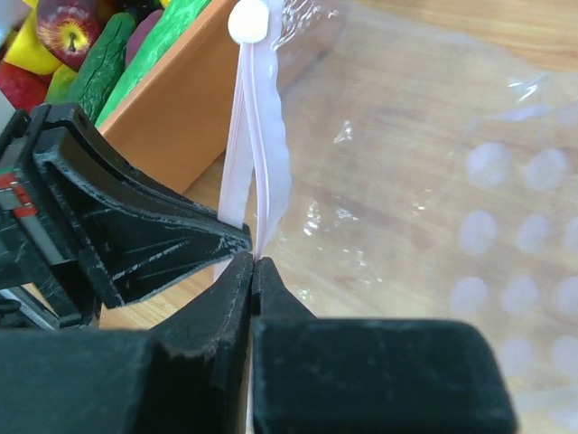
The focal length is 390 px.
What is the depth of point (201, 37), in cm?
25.9
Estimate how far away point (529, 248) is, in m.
0.30
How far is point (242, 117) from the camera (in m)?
0.14
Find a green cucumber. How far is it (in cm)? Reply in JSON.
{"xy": [102, 68], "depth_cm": 31.1}
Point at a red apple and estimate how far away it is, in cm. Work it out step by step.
Position in the image: (72, 20)
Opposite edges: (37, 35), (99, 35)
Apparent span = 99 − 37 = 62 px
Physical span ≈ 5.4 cm
Depth = focal length × physical span / apparent span = 390 × 5.4 / 62 = 34.0 cm
